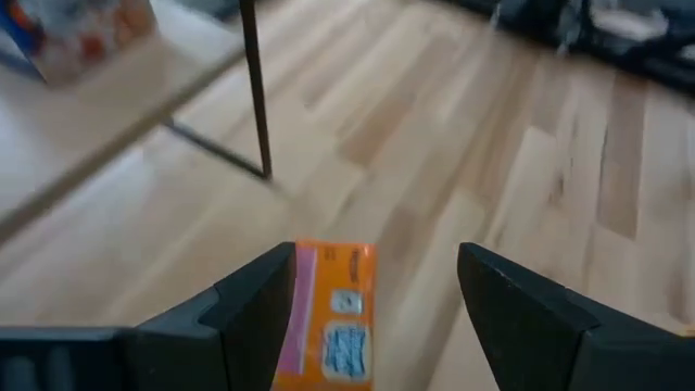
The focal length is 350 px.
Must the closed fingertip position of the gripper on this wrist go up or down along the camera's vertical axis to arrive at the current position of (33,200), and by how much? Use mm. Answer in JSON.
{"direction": "up", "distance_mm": 18}

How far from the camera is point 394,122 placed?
0.40m

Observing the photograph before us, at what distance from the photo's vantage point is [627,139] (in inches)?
16.93

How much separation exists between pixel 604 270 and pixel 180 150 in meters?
0.42

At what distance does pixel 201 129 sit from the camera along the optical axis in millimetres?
364

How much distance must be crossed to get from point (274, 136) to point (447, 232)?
201mm

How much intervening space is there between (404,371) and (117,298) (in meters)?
0.22

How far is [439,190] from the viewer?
35.4 cm

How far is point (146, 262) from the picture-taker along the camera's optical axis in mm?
281

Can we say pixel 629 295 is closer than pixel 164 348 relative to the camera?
No

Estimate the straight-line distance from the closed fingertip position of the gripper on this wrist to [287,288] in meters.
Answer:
0.03

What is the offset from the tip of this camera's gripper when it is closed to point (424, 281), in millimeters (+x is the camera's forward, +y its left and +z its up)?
(189, -53, -51)

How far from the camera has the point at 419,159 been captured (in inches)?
14.77

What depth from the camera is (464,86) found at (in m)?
0.45

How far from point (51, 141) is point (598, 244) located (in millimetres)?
424

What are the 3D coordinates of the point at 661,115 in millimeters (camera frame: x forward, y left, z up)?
(464, -417, 111)

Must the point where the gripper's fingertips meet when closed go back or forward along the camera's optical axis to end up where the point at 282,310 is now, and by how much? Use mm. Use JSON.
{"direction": "back", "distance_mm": 19}

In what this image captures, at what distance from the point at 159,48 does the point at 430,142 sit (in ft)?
0.91

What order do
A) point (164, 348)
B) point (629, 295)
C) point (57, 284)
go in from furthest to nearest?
point (629, 295) → point (57, 284) → point (164, 348)

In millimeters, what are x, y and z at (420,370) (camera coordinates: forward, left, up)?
(258, -52, -127)

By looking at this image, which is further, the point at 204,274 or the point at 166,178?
the point at 166,178

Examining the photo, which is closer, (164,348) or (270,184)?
(164,348)

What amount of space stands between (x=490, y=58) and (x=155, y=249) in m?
0.48

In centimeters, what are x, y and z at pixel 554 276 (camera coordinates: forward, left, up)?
(31.3, -18.4, -7.0)

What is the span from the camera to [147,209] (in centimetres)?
30.7

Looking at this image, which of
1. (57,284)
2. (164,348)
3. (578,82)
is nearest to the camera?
(164,348)

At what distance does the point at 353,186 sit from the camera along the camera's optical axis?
345 mm
